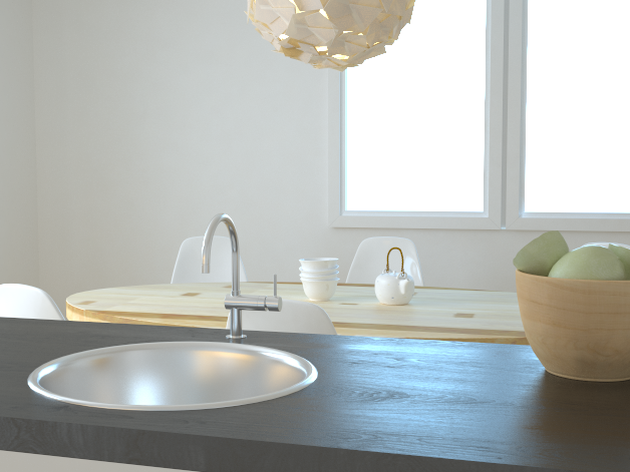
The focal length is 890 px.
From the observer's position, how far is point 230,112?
5107mm

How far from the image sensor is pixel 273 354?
138 centimetres

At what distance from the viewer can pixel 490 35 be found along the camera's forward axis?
4.69 m

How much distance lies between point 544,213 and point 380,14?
6.73 feet

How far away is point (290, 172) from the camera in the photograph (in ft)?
16.5

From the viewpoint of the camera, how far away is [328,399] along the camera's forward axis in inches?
43.7

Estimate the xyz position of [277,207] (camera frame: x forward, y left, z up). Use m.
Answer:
(5.08, 0.22, 0.16)

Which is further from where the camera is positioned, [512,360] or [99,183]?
[99,183]

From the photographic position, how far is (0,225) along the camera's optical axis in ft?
16.7

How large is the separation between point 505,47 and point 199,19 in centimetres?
173

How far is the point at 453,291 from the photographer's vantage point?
12.0ft

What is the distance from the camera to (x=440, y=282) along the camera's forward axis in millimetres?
4880

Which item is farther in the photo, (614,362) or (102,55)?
(102,55)

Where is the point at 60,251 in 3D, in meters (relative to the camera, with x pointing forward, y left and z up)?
(5.45, 1.59, -0.09)

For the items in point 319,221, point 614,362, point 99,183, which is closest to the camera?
point 614,362

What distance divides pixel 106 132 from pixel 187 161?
1.81 feet

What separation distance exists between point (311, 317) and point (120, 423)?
4.20 feet

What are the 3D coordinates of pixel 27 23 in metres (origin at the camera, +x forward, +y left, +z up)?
(5.32, 1.75, 1.30)

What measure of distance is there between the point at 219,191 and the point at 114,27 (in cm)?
118

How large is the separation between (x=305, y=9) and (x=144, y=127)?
252cm

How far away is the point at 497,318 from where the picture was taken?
3025 millimetres

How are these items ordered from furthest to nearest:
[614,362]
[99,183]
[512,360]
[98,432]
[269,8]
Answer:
[99,183], [269,8], [512,360], [614,362], [98,432]
